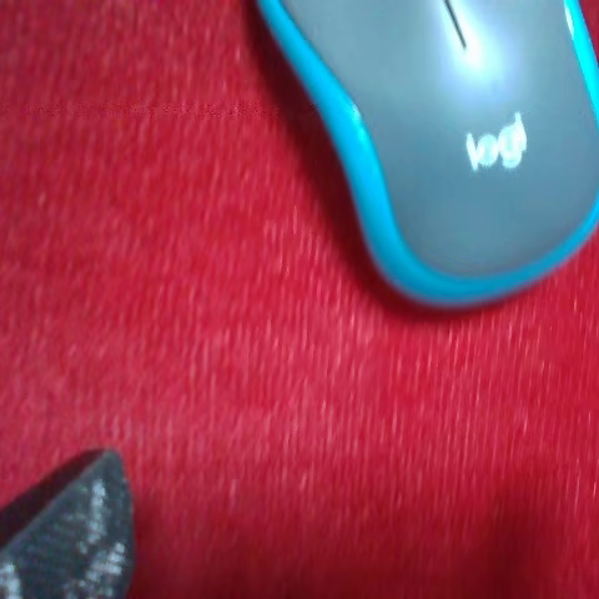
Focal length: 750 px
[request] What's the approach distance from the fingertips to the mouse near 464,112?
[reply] 0.037m
